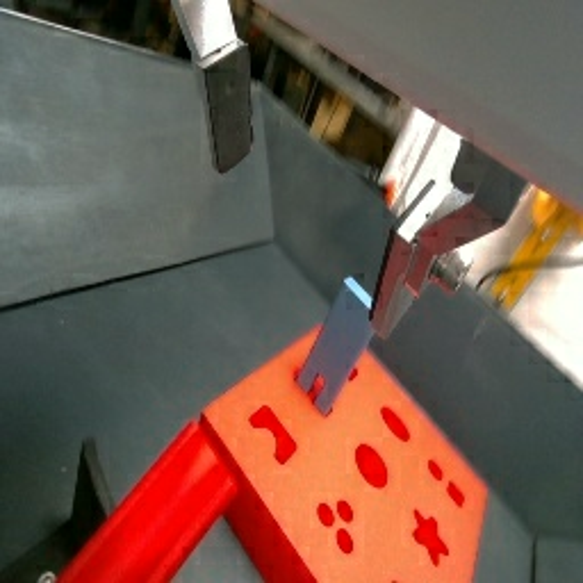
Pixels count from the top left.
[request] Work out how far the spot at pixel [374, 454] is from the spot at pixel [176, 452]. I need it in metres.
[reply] ~0.222 metres
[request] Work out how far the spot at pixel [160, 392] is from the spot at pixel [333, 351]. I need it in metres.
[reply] ~0.169 metres
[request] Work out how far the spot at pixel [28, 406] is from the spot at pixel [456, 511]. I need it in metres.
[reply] ~0.395 metres
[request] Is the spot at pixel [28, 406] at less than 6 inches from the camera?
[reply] no
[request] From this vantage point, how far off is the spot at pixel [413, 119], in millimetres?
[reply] ~612 millimetres
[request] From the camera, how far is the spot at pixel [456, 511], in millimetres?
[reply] ~351 millimetres
